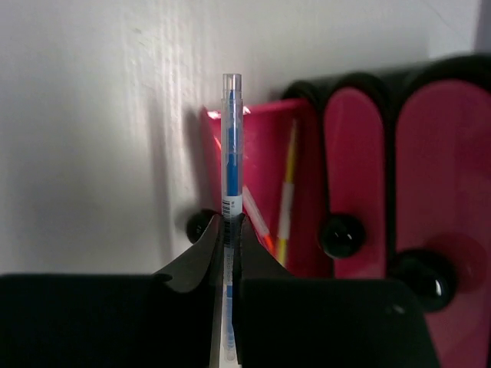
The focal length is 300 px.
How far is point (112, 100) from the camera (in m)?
0.209
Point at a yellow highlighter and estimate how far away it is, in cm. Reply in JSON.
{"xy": [287, 193], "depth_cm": 25.2}
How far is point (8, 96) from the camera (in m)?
0.186
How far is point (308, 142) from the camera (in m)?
0.253
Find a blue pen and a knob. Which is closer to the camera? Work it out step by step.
Blue pen: at (232, 105), depth: about 12.6 cm
Knob: at (341, 237), depth: about 18.6 cm
Depths: 12.6 < 18.6
Answer: blue pen
